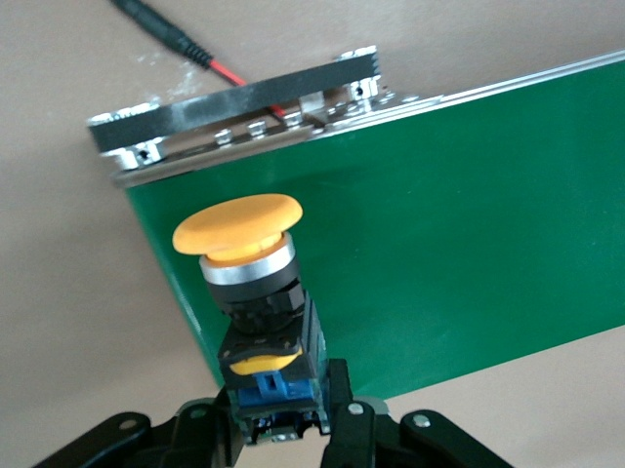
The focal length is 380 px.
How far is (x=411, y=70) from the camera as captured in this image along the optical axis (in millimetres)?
213

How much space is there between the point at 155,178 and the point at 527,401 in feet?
1.214

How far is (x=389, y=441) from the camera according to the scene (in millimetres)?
108

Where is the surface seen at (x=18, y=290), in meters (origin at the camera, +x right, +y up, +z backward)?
(-0.177, -0.031, -0.223)

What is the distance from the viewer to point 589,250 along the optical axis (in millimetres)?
191

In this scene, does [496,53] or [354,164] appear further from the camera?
[496,53]

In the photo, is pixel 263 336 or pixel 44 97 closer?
pixel 263 336

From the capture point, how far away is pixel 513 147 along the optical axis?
162 millimetres

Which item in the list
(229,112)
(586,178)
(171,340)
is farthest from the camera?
(171,340)

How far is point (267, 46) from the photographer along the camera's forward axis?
0.641 feet

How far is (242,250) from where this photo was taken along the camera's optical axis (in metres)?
0.103

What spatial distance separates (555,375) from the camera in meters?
0.339

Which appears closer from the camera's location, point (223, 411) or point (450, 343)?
point (223, 411)

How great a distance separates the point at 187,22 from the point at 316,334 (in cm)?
16.3

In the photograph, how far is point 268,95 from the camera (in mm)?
156

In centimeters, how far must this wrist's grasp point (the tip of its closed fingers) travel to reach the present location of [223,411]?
5.0

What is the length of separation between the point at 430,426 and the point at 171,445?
0.230 feet

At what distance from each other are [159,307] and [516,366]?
0.294 metres

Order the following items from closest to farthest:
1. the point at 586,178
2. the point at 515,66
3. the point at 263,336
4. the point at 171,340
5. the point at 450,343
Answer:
the point at 263,336 → the point at 586,178 → the point at 450,343 → the point at 515,66 → the point at 171,340

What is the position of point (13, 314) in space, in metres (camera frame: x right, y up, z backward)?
(-0.184, -0.046, -0.228)

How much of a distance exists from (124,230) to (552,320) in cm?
24.6

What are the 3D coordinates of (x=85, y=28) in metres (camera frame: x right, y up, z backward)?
(-0.110, 0.100, -0.179)

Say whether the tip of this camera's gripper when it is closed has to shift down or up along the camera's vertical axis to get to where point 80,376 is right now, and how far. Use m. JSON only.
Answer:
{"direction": "down", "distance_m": 0.032}

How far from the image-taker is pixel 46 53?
18.0 centimetres

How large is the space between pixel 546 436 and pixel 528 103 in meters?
0.361

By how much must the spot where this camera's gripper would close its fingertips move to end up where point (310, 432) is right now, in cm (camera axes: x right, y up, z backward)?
(0.6, -10.0, -14.9)

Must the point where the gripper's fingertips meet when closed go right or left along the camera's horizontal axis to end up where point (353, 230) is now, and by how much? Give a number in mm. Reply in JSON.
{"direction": "right", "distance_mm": 27}
